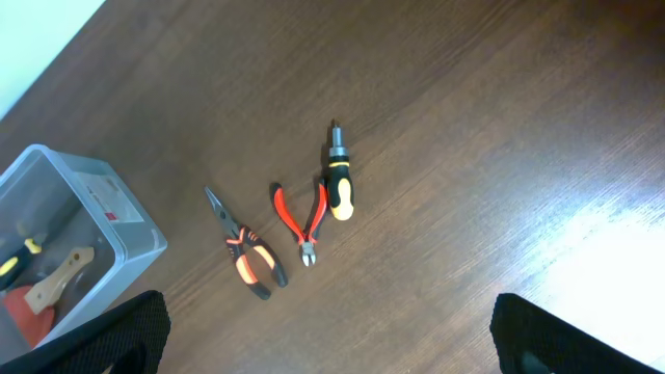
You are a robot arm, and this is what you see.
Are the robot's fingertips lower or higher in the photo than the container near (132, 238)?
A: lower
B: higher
A
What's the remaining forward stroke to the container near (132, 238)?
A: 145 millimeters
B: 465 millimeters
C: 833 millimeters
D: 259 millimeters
D
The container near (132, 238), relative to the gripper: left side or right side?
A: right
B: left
B
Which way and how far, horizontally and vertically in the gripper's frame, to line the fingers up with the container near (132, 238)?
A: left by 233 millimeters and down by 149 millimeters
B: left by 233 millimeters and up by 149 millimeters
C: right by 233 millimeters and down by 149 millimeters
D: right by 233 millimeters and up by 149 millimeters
A
